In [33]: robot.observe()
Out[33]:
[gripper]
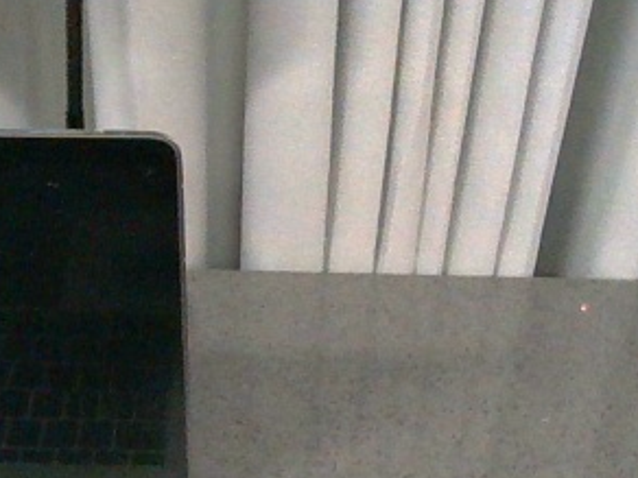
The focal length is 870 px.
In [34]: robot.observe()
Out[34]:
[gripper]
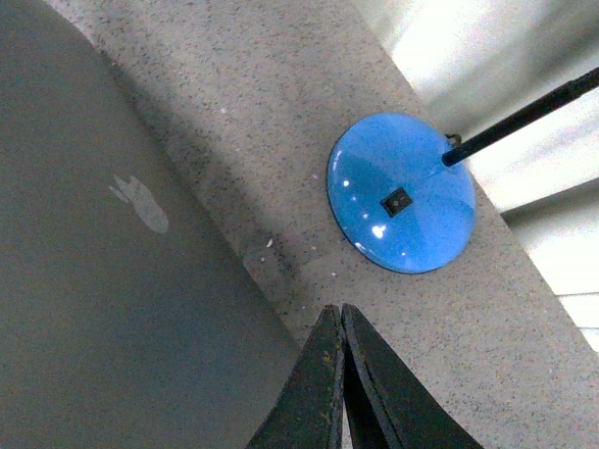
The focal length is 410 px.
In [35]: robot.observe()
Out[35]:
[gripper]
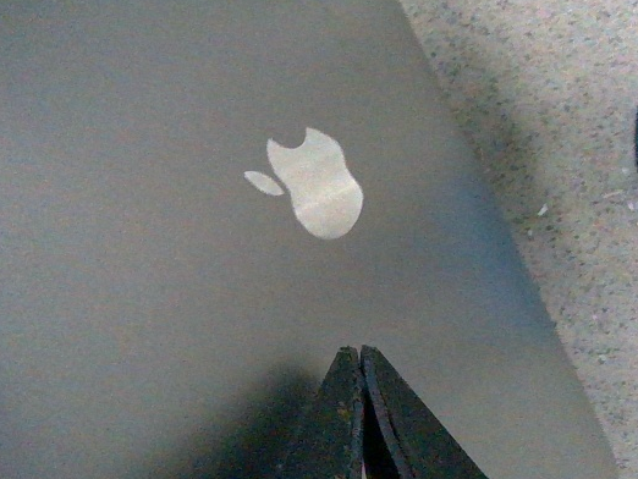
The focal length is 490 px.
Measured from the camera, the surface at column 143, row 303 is 9.1 centimetres away.
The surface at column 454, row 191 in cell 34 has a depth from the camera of 34.2 centimetres.
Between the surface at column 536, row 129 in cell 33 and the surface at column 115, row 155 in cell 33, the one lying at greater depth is the surface at column 536, row 129 in cell 33.
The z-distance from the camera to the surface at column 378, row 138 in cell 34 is 33.5 centimetres.
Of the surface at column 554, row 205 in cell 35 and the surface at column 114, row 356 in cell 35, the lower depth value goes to the surface at column 114, row 356 in cell 35.
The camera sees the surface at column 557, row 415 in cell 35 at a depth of 20.2 centimetres.
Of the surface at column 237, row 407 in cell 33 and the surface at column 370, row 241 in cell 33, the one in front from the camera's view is the surface at column 237, row 407 in cell 33.
